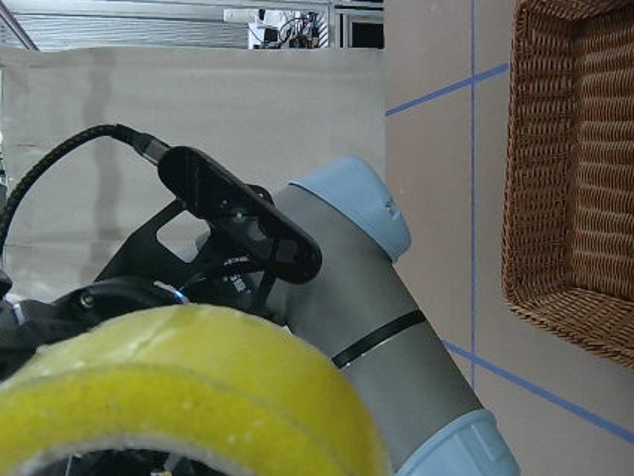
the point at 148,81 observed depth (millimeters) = 1822
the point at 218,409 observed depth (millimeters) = 112
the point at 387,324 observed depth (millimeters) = 379
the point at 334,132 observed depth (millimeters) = 1928
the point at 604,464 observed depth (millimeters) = 716
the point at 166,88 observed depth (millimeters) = 1832
